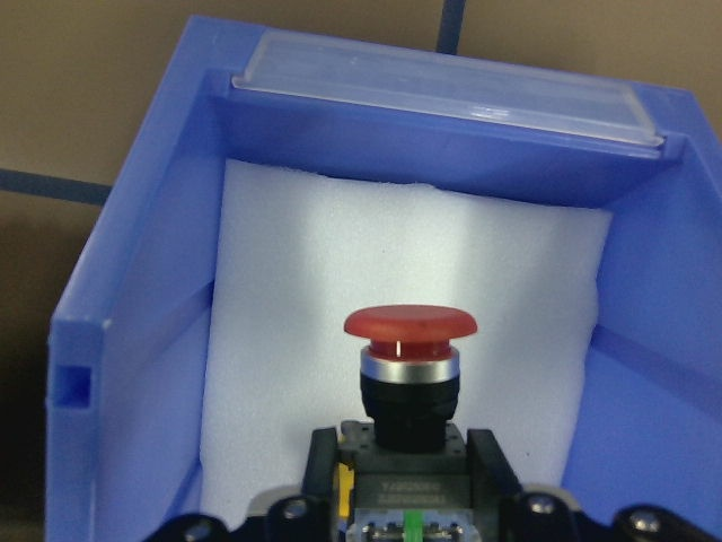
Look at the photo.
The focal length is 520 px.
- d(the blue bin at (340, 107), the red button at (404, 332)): 3.3 inches
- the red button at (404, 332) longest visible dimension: 1.5 inches
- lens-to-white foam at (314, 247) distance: 8.9 inches
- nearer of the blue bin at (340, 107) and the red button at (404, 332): the red button
